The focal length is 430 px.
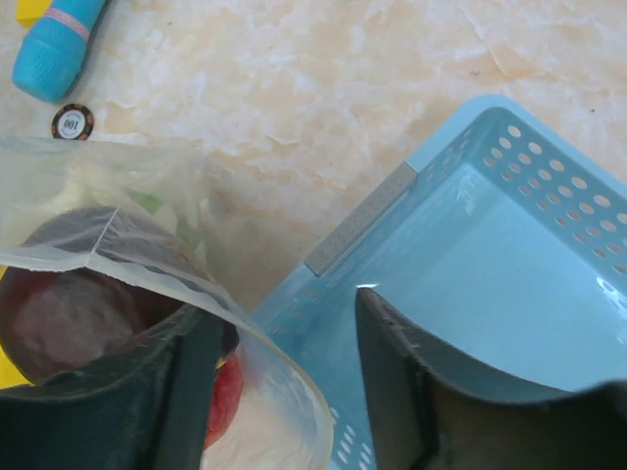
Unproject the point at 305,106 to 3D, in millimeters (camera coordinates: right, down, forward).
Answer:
(-7, -104, 341)

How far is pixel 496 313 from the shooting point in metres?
0.294

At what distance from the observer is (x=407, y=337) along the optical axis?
0.320 ft

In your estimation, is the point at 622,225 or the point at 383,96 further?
the point at 383,96

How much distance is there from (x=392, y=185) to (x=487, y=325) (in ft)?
0.428

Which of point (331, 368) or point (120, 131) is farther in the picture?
point (120, 131)

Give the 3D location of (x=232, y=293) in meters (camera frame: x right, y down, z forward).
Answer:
(-0.062, 0.045, 0.323)

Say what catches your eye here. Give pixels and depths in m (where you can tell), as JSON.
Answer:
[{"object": "blue tube", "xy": [56, 44], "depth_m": 0.340}, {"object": "apple", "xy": [71, 304]}]

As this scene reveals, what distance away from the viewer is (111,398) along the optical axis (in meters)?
0.060

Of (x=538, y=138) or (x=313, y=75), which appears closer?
(x=538, y=138)

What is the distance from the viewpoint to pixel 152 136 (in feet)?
1.164

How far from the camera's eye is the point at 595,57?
12.53 inches

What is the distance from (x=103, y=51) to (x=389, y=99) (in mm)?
261

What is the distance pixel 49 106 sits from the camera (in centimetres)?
37.4

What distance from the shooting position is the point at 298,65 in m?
0.349

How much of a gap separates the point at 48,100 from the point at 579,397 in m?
0.425

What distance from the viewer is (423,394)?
0.070 meters

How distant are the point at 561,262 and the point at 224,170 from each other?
0.257 m
